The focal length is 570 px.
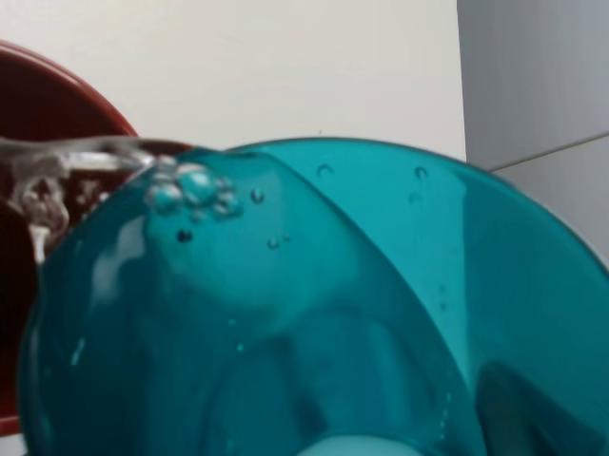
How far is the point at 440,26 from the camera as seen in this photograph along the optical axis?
43.9 centimetres

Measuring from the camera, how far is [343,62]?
0.34m

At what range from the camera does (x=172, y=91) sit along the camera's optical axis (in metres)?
0.25

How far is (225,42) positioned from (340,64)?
86mm

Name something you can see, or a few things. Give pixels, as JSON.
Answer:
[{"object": "teal cup", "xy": [286, 313]}]

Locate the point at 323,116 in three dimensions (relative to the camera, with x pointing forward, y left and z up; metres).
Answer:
(0.320, -0.011, 0.065)

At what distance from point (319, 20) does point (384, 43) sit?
0.06 m

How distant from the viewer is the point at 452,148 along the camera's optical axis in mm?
412

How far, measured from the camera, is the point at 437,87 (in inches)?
16.30

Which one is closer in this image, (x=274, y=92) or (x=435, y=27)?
(x=274, y=92)

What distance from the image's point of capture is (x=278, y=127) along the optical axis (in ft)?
0.96

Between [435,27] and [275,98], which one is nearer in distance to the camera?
[275,98]

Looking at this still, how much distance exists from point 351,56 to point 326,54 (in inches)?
0.93

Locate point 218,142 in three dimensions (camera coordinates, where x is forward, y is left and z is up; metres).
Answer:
(0.264, 0.039, 0.041)

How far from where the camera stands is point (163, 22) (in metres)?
0.26

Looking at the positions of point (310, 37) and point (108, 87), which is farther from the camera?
point (310, 37)

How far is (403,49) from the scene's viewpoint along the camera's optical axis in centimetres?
39.6

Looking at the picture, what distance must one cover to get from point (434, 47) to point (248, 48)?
187mm
